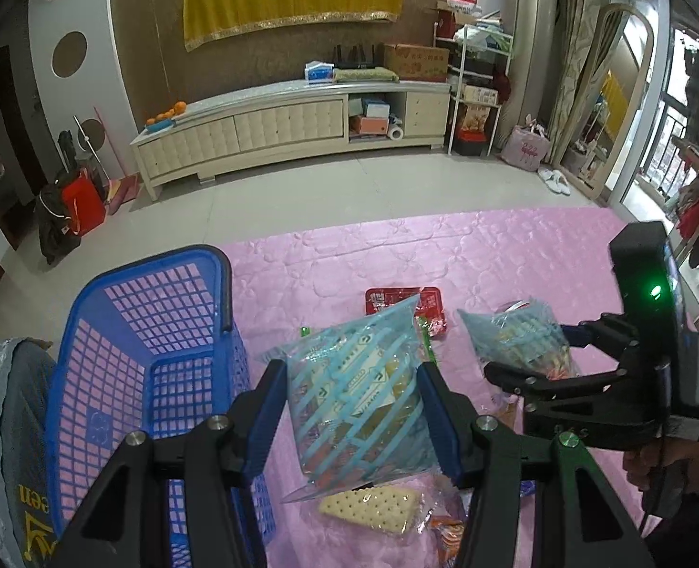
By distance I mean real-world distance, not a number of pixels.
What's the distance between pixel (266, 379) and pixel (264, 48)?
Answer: 67.8 inches.
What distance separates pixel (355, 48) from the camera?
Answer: 49.3 inches.
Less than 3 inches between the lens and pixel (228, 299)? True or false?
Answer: False.
